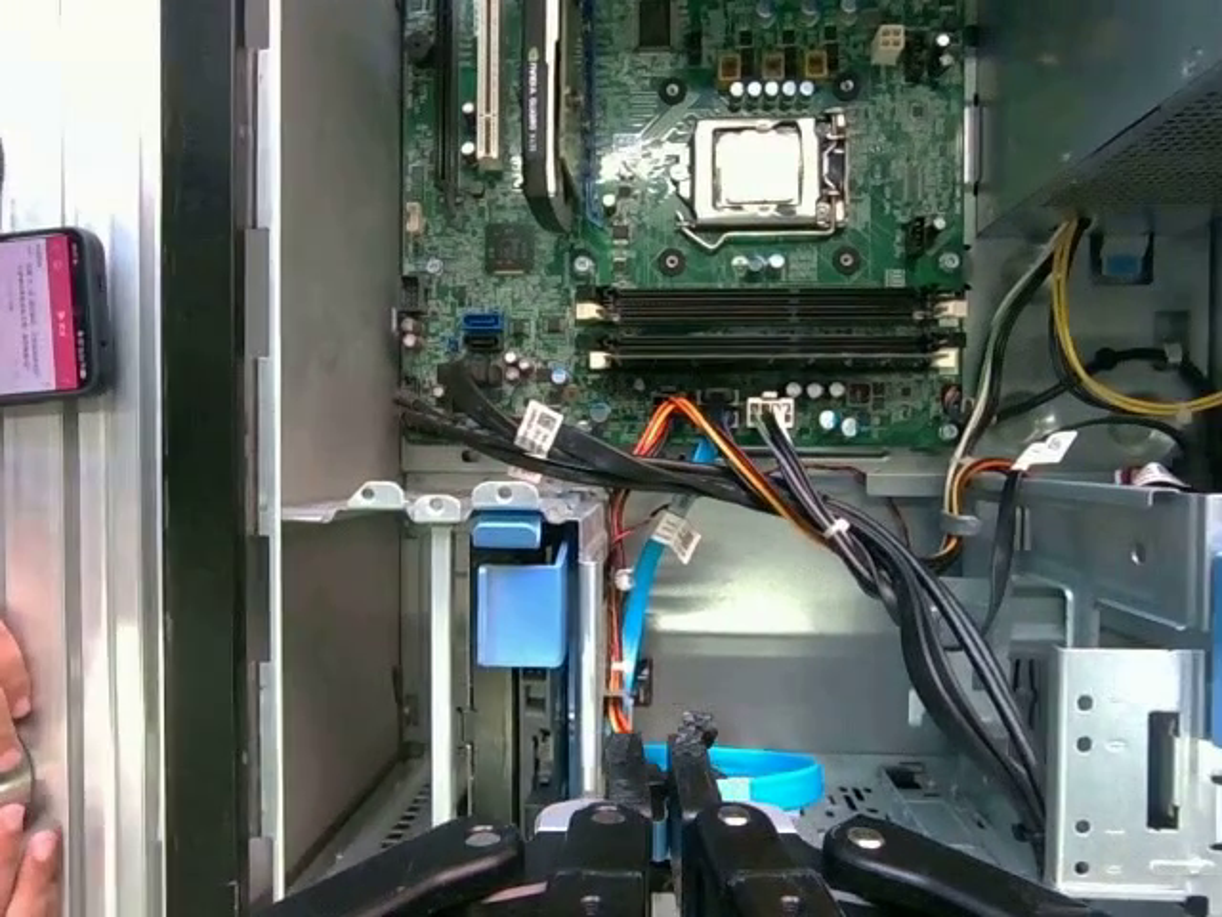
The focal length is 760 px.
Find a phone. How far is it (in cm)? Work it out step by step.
Location: (42, 312)
Edge pixels: (57, 228), (57, 396)
Size in the image = 396 - 228 = 168 px
Real size: about 7.9 cm
Depth = focal length * real size / size in the image = 760 * 7.9 / 168 = 35.7 cm
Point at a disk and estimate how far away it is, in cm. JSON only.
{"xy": [520, 608], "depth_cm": 19.4}
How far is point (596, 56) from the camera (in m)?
0.330
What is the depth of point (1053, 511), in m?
0.245
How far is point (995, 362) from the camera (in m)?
0.317
